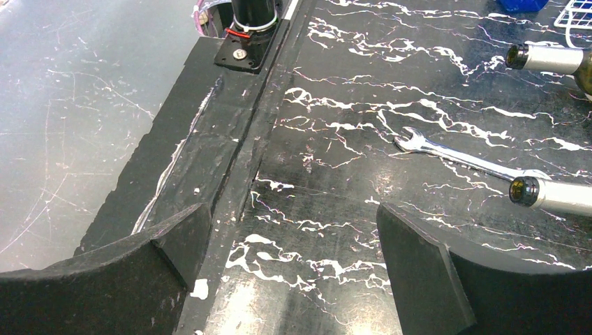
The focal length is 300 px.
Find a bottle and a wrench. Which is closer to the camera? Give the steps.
Bottle: at (535, 192), depth ≈ 26.6 cm
Wrench: at (418, 144), depth ≈ 35.5 cm
Depths: 26.6 < 35.5
Closer: bottle
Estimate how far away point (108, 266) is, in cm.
7.2
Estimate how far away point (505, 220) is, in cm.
31.0
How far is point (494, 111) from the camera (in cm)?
37.8
